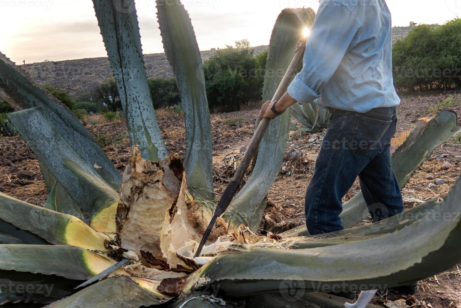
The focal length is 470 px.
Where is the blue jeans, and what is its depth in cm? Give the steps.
Pixel: (351, 162)
Endpoints: (326, 232), (380, 108)
Size in pixels = sqrt((380 - 326)^2 + (232 - 108)^2) = 135 px
Actual size: about 73.9 cm
Distance from the camera = focal length * actual size / size in pixels = 470 * 73.9 / 135 = 257.3 cm
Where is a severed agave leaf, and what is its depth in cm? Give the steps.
Pixel: (278, 126)
Endpoints: (248, 226), (294, 10)
Size in pixels = sqrt((294 - 248)^2 + (226 - 10)^2) = 221 px
Actual size: about 138.0 cm
Distance from the camera = focal length * actual size / size in pixels = 470 * 138.0 / 221 = 293.5 cm
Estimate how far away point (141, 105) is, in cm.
271.5
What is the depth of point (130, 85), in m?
2.676
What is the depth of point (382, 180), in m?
2.745
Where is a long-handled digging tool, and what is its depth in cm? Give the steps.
Pixel: (249, 151)
Endpoints: (196, 256), (304, 46)
Size in pixels = sqrt((304 - 196)^2 + (256 - 46)^2) = 236 px
Actual size: about 125.4 cm
Distance from the camera = focal length * actual size / size in pixels = 470 * 125.4 / 236 = 249.7 cm
